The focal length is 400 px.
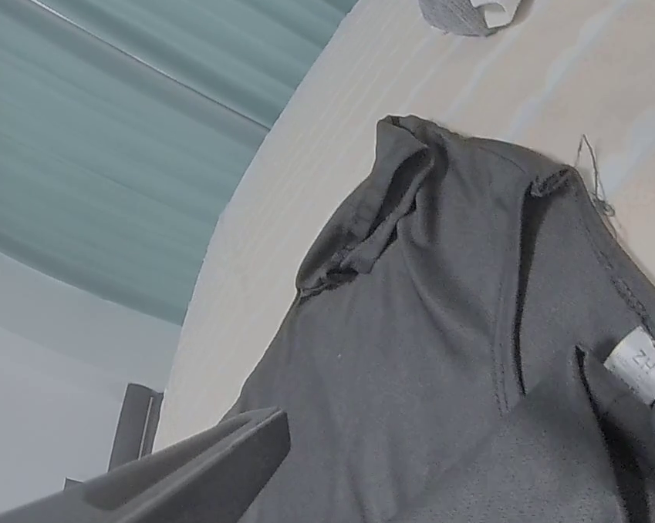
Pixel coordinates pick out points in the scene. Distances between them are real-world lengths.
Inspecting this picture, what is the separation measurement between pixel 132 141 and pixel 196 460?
202.4 cm

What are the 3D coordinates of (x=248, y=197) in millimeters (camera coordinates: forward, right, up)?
(1112, -219, 168)

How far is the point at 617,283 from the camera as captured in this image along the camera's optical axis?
109 millimetres

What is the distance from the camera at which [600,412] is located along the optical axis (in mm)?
93

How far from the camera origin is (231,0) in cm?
137.4

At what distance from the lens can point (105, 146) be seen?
6.001 ft

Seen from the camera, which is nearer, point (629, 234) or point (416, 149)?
point (629, 234)

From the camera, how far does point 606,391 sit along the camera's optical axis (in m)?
0.10

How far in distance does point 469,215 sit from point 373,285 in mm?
86

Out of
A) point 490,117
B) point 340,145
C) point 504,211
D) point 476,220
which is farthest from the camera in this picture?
point 340,145

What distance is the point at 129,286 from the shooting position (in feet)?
8.22

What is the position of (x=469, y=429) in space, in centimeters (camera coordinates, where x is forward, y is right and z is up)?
(15.0, 5.3, -6.9)

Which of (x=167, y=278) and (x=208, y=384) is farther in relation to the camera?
(x=167, y=278)

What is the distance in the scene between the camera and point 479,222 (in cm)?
18.7

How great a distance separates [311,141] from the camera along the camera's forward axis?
2.136ft

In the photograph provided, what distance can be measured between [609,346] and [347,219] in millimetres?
188

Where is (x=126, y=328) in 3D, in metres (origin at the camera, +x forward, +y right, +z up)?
(2.565, -1.283, -0.430)

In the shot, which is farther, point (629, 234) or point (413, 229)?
point (413, 229)

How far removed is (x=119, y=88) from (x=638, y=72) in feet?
6.37

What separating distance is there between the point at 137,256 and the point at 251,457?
248.8cm

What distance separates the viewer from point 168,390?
1.17m

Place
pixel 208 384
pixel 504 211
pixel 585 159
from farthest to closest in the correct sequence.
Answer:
pixel 208 384, pixel 504 211, pixel 585 159

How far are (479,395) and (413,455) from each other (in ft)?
0.16
